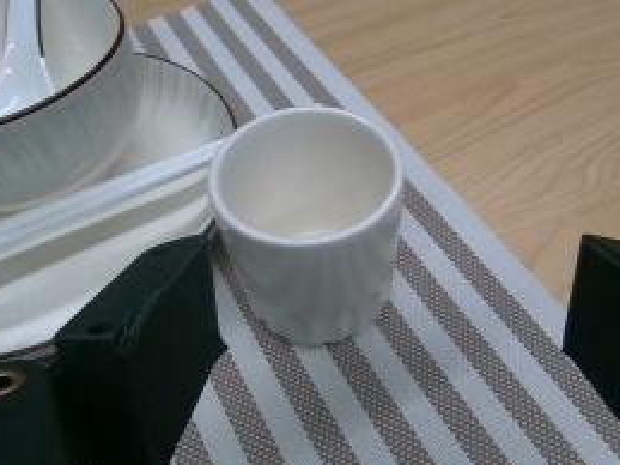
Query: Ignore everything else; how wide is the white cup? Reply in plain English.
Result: Something like 5.6 cm.
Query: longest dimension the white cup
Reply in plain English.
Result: I'd say 8.5 cm.
